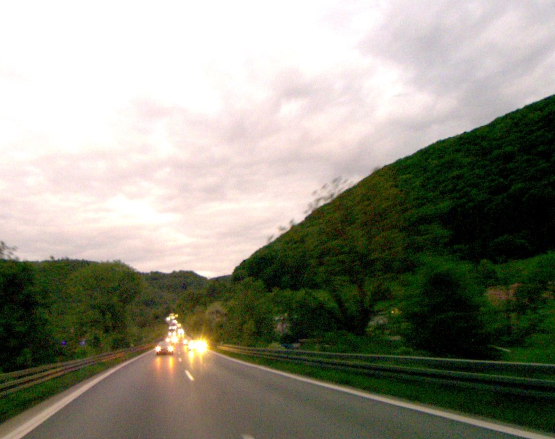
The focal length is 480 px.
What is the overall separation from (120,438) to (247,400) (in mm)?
5714

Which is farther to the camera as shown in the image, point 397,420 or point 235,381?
point 235,381

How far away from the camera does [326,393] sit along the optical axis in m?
14.2

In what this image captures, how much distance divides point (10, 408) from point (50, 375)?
6.26 meters

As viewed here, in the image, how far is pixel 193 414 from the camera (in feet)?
33.3

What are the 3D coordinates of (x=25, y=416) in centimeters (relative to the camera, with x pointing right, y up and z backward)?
(-580, -439, -964)

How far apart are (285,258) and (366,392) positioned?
22.9m

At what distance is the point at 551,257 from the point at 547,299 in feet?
20.8

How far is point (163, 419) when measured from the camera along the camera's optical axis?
947 centimetres

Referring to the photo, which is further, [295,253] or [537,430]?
[295,253]

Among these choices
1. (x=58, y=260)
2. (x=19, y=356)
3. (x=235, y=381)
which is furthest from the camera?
(x=58, y=260)

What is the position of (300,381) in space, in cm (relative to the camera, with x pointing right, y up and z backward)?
(95, -603, -1845)

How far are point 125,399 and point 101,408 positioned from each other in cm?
188

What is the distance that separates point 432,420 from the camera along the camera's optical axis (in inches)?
384

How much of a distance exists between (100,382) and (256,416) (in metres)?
10.8

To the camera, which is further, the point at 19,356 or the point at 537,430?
the point at 19,356

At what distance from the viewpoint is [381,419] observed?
32.3ft

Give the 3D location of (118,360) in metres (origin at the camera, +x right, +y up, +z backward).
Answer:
(-11.90, -10.23, -34.25)

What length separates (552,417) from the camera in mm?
8603

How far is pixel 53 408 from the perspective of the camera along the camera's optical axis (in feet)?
36.4

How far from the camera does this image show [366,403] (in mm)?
12222

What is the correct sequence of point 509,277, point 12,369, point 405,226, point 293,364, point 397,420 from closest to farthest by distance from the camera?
1. point 397,420
2. point 293,364
3. point 12,369
4. point 405,226
5. point 509,277

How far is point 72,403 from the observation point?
467 inches
